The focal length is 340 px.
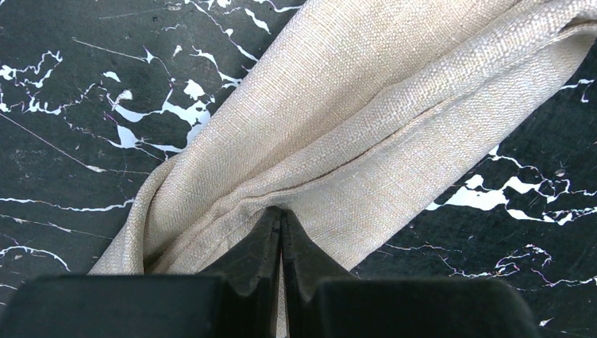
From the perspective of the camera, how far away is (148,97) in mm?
131

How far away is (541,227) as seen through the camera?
18.0 cm

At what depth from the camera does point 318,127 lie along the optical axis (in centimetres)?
13.2

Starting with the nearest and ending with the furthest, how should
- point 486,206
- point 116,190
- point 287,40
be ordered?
point 287,40
point 116,190
point 486,206

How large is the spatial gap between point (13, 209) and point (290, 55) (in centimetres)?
13.3

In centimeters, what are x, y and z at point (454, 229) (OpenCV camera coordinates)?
(7.8, 3.0, 17.3)

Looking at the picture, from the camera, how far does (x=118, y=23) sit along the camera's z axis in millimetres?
121

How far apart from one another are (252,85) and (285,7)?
0.104 feet

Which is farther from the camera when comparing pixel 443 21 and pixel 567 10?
pixel 443 21

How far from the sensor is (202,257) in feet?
0.472

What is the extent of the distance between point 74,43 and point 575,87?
8.11 inches

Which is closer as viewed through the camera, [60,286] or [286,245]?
[60,286]

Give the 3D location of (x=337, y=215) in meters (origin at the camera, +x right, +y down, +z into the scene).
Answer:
(0.016, 0.020, 0.145)

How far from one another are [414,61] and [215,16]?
0.246 feet

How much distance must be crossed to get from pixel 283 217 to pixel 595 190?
0.532ft

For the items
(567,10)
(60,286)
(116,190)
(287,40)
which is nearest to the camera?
(60,286)

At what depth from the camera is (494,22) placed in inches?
4.29

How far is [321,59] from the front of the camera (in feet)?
0.402

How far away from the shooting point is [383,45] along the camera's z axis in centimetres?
12.5

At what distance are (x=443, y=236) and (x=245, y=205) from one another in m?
0.103

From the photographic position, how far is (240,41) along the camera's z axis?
12.9cm

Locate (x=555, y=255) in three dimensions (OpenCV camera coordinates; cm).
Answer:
(13.8, 4.6, 18.8)

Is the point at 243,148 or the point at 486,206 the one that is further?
the point at 486,206
